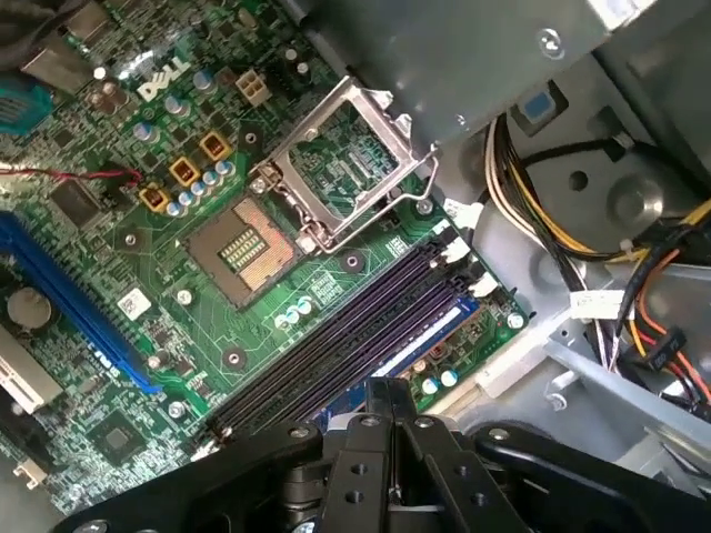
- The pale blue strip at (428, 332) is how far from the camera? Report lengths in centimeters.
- The camera sees the pale blue strip at (428, 332) at a depth of 19.4 cm.
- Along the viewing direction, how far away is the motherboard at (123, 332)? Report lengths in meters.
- The motherboard at (123, 332) has a depth from the camera of 0.211 m.
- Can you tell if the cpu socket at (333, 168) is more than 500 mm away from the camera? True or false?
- false
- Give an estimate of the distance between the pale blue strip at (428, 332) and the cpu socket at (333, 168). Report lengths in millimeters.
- The distance of the pale blue strip at (428, 332) from the cpu socket at (333, 168) is about 87 mm.
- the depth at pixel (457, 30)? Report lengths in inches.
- Measured from the camera, pixel (457, 30) is 4.1 in away.
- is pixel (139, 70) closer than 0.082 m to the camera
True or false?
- false
